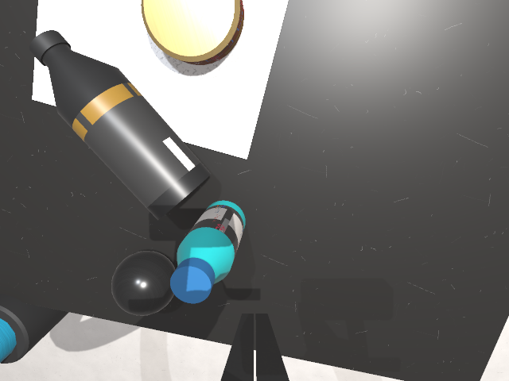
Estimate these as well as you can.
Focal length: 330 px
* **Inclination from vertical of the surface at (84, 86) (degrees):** 67
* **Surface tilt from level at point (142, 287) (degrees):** 30
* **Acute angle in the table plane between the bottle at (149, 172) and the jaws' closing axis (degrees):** 50
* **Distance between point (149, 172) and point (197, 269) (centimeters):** 9.9
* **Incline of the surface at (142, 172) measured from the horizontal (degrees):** 1
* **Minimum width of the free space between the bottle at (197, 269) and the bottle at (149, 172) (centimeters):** 2.5
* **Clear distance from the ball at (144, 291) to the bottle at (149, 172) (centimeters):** 4.6
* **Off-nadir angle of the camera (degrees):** 16
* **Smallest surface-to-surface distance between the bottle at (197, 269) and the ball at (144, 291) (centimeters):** 4.4
